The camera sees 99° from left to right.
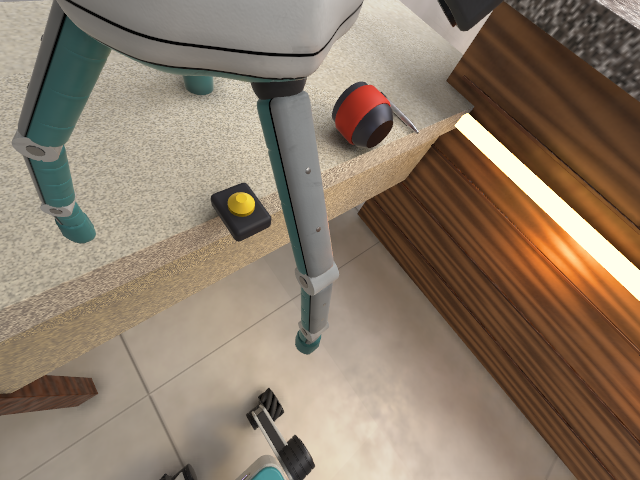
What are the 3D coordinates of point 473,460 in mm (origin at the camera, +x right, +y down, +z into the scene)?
(614, 882, 1102)

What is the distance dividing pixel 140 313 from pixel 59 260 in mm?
317

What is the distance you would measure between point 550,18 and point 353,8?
75.5 cm

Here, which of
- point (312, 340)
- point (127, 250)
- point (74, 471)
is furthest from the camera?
point (74, 471)

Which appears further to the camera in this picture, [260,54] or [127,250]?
[127,250]

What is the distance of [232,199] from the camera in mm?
411

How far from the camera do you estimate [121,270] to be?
415mm

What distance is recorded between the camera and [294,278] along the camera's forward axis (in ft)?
4.17

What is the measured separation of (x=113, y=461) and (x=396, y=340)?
1089 millimetres

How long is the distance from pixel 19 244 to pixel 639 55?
103.0 centimetres

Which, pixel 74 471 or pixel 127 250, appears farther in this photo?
pixel 74 471

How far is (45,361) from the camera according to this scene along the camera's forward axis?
0.56 m

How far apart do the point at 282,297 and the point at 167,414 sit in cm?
56.3

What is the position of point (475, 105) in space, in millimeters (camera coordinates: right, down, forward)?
(471, -407, 834)

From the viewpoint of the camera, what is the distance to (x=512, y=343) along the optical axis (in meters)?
1.11

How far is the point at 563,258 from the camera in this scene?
2.733 feet

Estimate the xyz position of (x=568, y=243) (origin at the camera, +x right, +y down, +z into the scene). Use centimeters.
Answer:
(72.7, 1.0, 80.5)

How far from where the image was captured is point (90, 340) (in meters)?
0.60

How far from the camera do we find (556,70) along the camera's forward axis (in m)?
0.66

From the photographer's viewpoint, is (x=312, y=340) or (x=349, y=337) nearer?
(x=312, y=340)

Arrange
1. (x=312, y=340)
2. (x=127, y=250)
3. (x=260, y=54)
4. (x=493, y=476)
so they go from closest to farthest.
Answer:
(x=260, y=54)
(x=312, y=340)
(x=127, y=250)
(x=493, y=476)

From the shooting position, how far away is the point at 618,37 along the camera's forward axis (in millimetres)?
497

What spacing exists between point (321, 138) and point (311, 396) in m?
0.95
